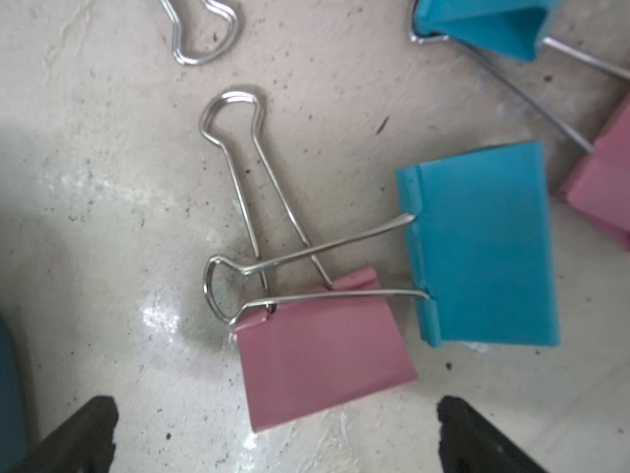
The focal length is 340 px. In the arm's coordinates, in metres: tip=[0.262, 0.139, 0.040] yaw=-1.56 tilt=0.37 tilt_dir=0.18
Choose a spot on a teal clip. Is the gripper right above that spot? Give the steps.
Teal clip: at (483, 248)
Where the gripper would land: (280, 404)
Offset right in the picture ≈ 0.055 m
Offset up in the picture ≈ 0.046 m
Picture right, in the arm's axes = (cos(yaw), sin(yaw)) = (cos(-1.56), sin(-1.56)) = (0.011, -1.000)
Picture up, in the arm's axes = (-sin(yaw), cos(yaw)) = (1.000, 0.011)
Move = offset right · picture right + offset up · picture up = 0.055 · (0.011, -1.000) + 0.046 · (1.000, 0.011) = (0.047, -0.054) m
New position = tip + move = (0.262, 0.139) + (0.047, -0.054) = (0.309, 0.085) m
Length of the move = √(0.047² + (-0.054)²) = 0.072 m
Lined up (within 0.02 m)? 0.072 ≥ 0.02, so no
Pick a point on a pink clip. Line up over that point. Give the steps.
Pink clip: at (321, 362)
Where the gripper would land: (280, 404)
Offset right in the picture ≈ 0.012 m
Offset up in the picture ≈ 0.012 m
Picture right, in the arm's axes = (cos(yaw), sin(yaw)) = (cos(-1.56), sin(-1.56)) = (0.011, -1.000)
Picture up, in the arm's axes = (-sin(yaw), cos(yaw)) = (1.000, 0.011)
Move = offset right · picture right + offset up · picture up = 0.012 · (0.011, -1.000) + 0.012 · (1.000, 0.011) = (0.012, -0.012) m
New position = tip + move = (0.262, 0.139) + (0.012, -0.012) = (0.274, 0.127) m
Length of the move = √(0.012² + (-0.012)²) = 0.017 m
Lined up before the move (within 0.02 m)? 0.017 < 0.02, so yes
